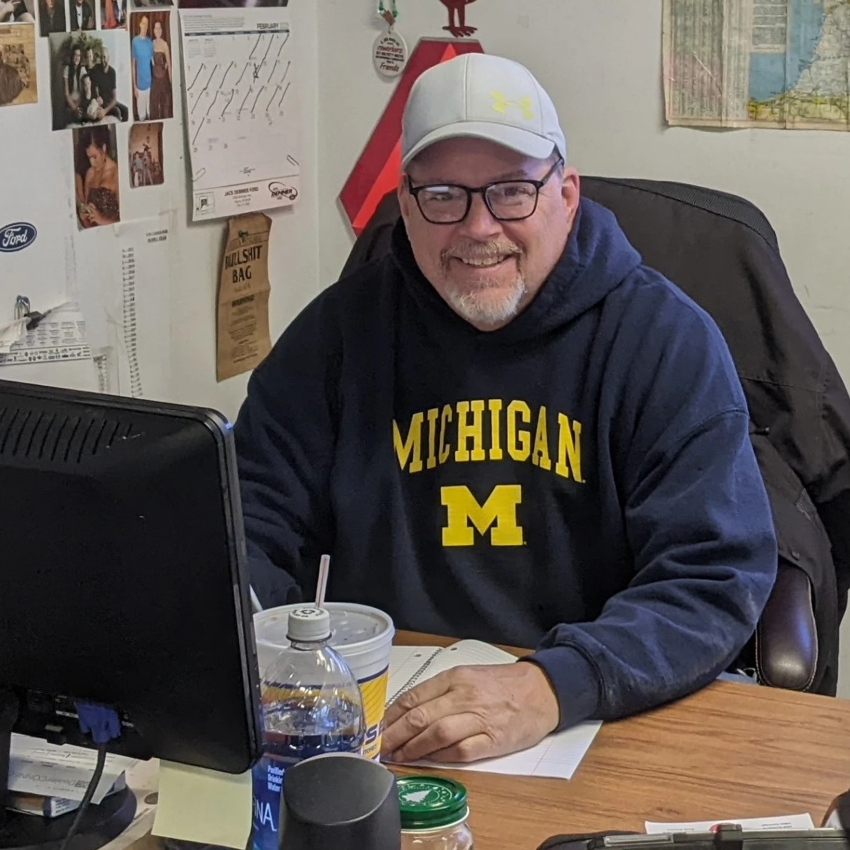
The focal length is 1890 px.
Operator: Depth of the spiral notebook near column 514, row 764 from the viewer?
Robot: around 5.9 feet
Operator: Depth of the styrofoam cup near column 351, row 644 from the viewer?
Robot: around 5.4 feet
Operator: Depth of the brown paper bag near column 243, row 298 from the viewer?
Robot: around 9.4 feet
Operator: Depth of the black eyeglasses near column 492, row 196 from the viewer?
Robot: around 7.2 feet
Operator: Depth of the photo on wall near column 152, row 66 from the viewer?
Robot: around 8.4 feet
Operator: Depth of the point at column 279, row 422 from the viewer?
Robot: around 7.4 feet
